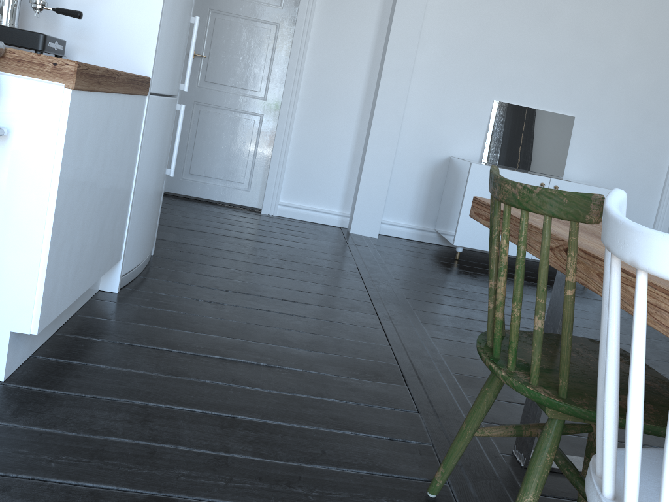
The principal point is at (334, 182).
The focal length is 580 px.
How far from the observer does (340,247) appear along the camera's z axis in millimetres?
3948

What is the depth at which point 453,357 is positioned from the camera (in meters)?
2.35

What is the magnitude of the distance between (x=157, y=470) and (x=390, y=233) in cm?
349

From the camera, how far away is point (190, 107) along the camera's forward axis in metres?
4.51

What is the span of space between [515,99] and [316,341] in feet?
10.3

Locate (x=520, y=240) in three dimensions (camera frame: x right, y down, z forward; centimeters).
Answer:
(35, 11, 110)

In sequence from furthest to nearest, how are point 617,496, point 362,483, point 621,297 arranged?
point 362,483
point 621,297
point 617,496

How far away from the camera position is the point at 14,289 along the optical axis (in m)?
1.52

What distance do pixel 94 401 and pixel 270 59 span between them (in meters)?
3.36

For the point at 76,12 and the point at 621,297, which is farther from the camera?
the point at 76,12

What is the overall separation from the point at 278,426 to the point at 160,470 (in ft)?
1.21

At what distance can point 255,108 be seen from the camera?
4.55 meters

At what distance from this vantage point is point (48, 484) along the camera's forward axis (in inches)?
47.5

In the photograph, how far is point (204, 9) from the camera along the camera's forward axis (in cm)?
443

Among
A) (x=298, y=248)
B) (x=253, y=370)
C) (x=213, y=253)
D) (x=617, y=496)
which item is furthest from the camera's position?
(x=298, y=248)

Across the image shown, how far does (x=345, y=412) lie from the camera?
1.74m

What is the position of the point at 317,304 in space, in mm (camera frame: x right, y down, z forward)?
(-81, 567, 2675)

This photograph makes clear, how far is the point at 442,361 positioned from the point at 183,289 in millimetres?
1141

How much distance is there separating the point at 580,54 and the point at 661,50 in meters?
0.68

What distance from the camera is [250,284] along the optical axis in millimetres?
2768

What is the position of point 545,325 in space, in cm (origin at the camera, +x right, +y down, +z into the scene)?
(61, 41, 165)

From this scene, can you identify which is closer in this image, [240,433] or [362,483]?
[362,483]
